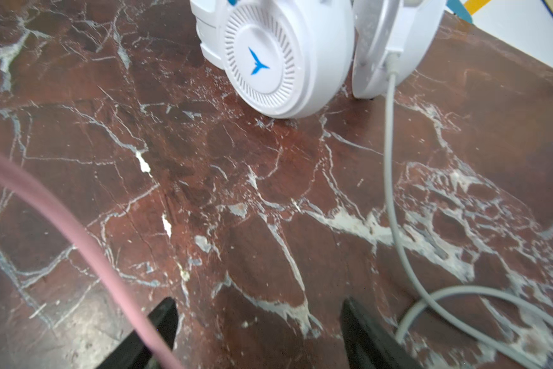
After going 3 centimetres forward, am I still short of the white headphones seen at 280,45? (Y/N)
Y

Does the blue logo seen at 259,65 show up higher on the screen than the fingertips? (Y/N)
Y.

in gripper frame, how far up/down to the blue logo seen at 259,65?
You'd move 90 millimetres up.

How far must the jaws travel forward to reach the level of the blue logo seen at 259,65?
The blue logo seen at 259,65: 95 millimetres.

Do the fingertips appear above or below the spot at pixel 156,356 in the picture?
In the picture, the fingertips are above the spot at pixel 156,356.

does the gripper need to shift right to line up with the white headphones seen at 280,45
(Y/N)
Y

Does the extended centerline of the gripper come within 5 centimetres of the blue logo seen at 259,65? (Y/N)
N

